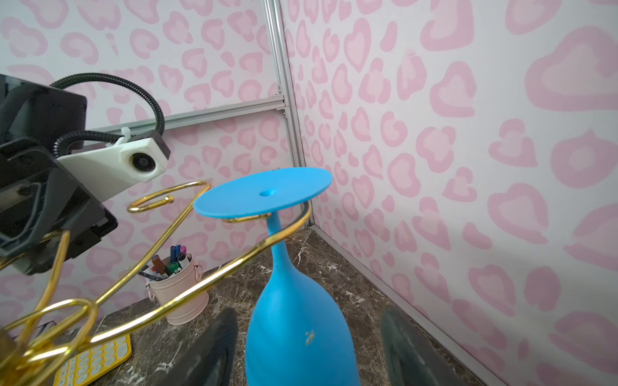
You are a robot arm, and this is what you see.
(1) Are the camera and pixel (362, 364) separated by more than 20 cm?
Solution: yes
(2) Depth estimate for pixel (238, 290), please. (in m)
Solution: Depth: 0.55 m.
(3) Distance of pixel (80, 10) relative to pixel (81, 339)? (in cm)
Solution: Roughly 67 cm.
